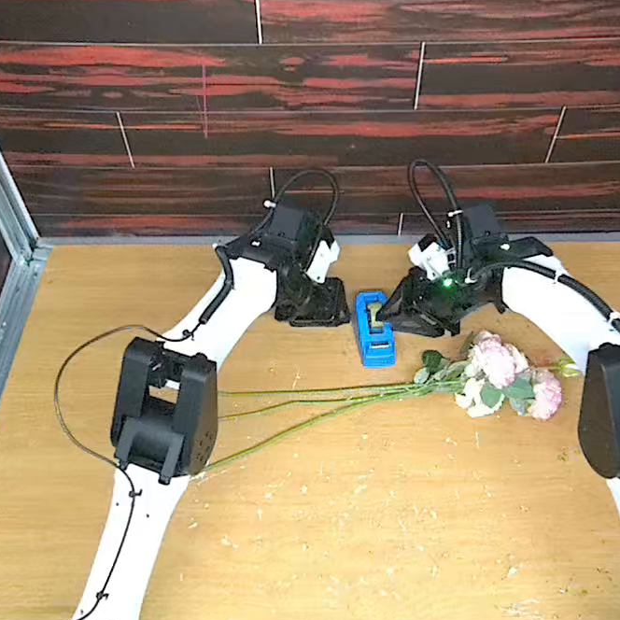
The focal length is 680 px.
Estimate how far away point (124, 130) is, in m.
1.060
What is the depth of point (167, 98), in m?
1.001
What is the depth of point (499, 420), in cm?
99.5
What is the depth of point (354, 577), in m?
0.851
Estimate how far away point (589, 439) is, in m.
0.645
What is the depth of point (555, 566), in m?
0.866
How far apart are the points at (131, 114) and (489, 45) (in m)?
0.532
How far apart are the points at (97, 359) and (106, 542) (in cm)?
18.2
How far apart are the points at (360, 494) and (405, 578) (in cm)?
12.2
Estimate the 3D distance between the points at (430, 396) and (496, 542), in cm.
21.5
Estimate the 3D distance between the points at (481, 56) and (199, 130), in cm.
42.7
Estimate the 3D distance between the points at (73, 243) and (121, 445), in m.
0.649
